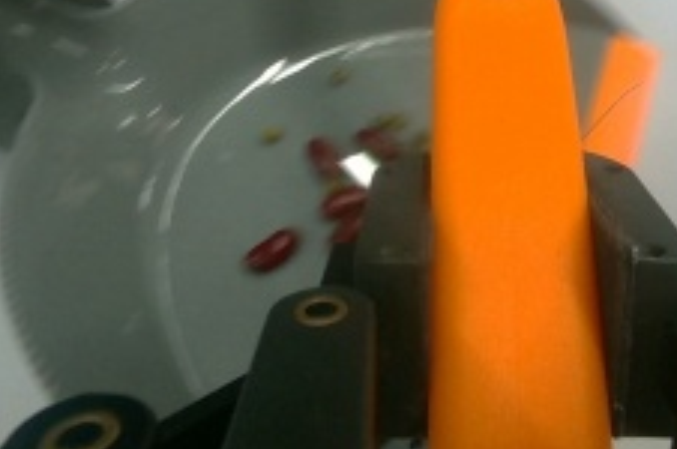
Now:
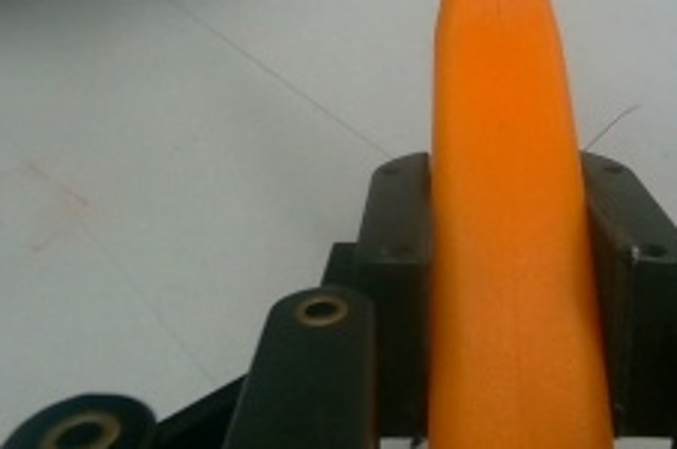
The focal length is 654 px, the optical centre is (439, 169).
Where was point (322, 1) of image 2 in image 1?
out of view
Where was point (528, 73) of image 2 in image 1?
moved
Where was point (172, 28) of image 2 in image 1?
hidden
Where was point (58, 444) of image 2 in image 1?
on the gripper
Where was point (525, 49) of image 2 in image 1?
moved
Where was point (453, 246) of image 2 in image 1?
moved
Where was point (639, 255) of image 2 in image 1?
on the gripper
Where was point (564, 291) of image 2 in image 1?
moved
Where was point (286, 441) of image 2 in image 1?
on the gripper
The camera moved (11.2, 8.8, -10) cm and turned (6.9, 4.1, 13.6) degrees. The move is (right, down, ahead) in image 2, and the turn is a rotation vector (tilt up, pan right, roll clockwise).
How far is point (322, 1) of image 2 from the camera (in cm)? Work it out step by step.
In image 1: out of view, so can't triangulate
Depth by eye ≈ 29.5 cm
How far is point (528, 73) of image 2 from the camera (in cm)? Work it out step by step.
In image 1: it moved, so can't triangulate
Depth by eye ≈ 10.4 cm
